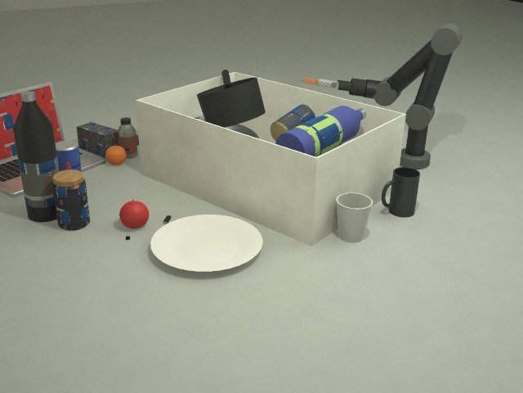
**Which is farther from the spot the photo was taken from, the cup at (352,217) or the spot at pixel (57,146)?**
The spot at pixel (57,146)

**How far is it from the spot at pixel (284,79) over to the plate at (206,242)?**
1.4m

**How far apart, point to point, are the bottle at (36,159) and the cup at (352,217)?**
0.7m

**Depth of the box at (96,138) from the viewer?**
1.9m

